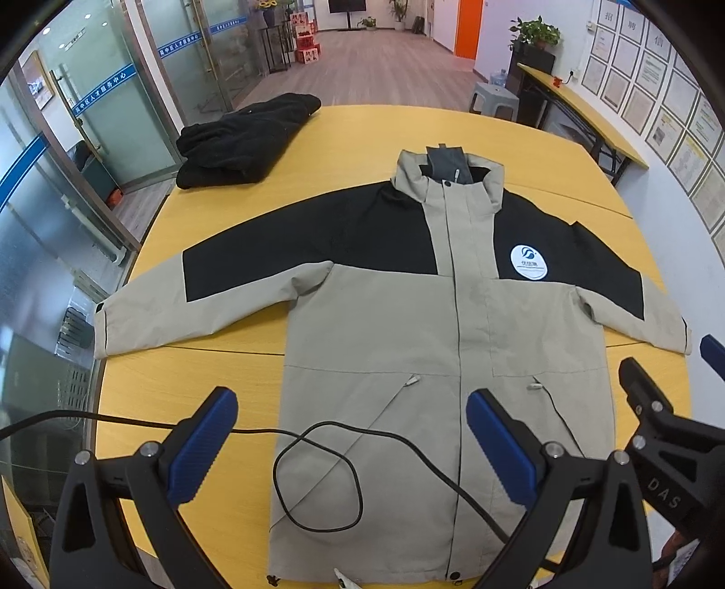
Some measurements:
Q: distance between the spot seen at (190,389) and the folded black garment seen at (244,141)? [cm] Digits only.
55.7

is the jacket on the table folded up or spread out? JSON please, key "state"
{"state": "spread out"}

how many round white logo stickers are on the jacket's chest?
There is one round white logo sticker on the chest.

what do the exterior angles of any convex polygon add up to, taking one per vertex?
360 degrees

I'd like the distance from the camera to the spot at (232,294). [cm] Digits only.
43.4

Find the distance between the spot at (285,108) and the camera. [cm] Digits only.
61.7

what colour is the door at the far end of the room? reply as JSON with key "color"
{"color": "orange"}

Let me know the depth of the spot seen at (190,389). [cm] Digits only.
38.1

